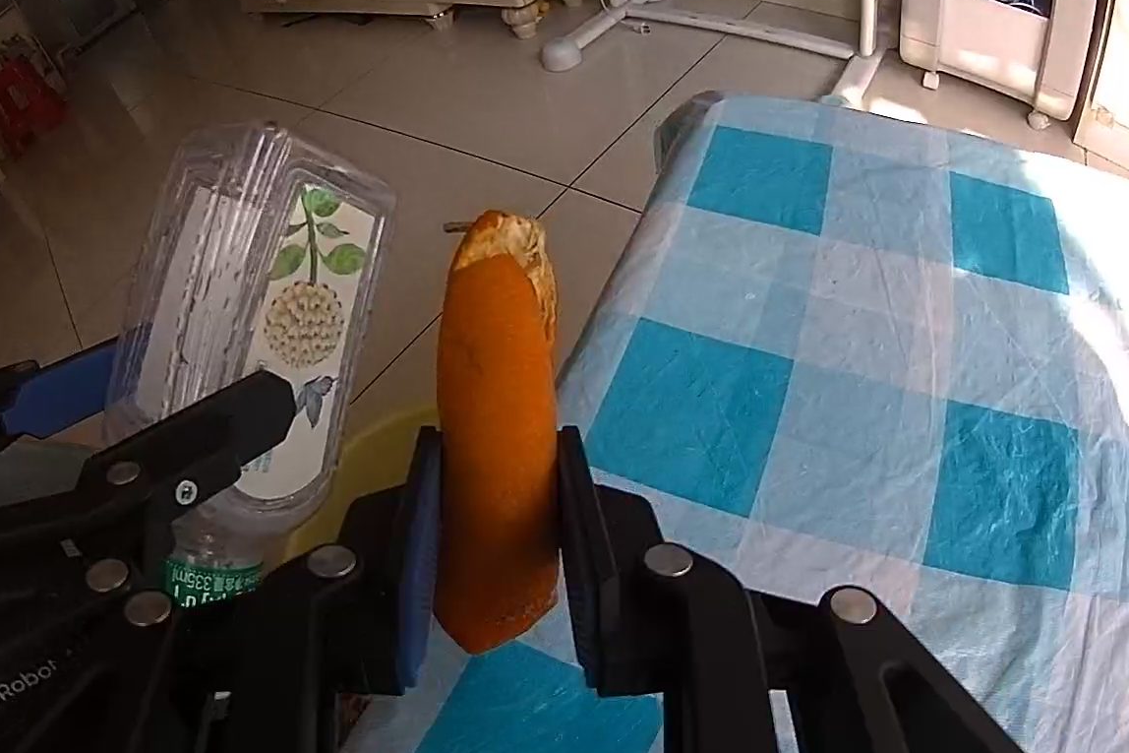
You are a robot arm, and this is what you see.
Question: 40 millimeters of clearance, enough for the long orange peel?
Answer: yep

Question: Is the long orange peel nearer the camera than the blue-checked cloth, or is it the reverse?
Answer: Of the long orange peel and the blue-checked cloth, the one in front from the camera's view is the long orange peel.

